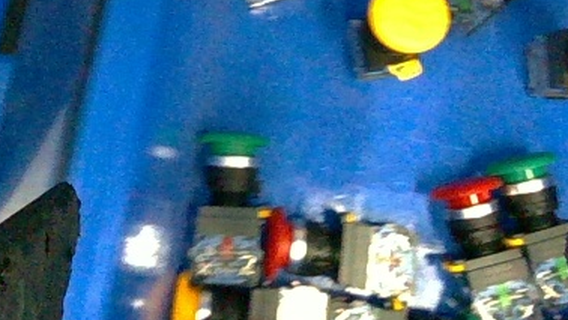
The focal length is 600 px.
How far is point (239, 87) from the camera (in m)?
0.335
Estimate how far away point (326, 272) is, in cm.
29.7
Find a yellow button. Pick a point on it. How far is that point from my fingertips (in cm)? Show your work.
Where the fingertips would meet: pixel (321, 207), depth ≈ 10.2 cm
Yellow button: pixel (409, 14), depth ≈ 28.2 cm
Ahead = object depth - fingertip depth = 28.2 - 10.2 = 18.0 cm
Right of the fingertips ≈ 5.7 cm
Down from the fingertips ≈ -5.3 cm
Distance = √(ahead² + right² + down²) = √(18.0² + 5.7² + (-5.3)²) = 19.6 cm
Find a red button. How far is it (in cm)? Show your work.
Position in the image: (278, 230)
Edge pixels: (276, 279), (281, 208)
Size in pixels = √((281 - 276)² + (279 - 208)²) = 71 px
Actual size ≈ 3.4 cm
Distance from the camera = focal length · actual size / size in pixels = 600 · 3.4 / 71 = 28.7 cm
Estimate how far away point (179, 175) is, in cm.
29.3
